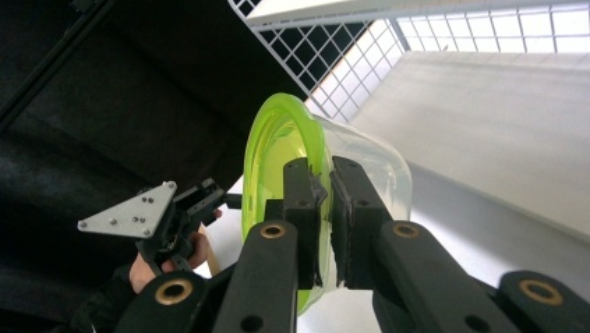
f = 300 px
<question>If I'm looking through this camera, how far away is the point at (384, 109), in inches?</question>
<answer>15.0</answer>
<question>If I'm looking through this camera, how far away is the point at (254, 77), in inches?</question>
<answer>50.6</answer>
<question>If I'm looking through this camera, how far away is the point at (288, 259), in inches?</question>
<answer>2.5</answer>
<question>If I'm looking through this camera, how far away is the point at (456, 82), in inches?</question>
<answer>13.0</answer>
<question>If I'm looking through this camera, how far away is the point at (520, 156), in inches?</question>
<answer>9.7</answer>
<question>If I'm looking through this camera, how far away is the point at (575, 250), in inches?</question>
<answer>8.1</answer>
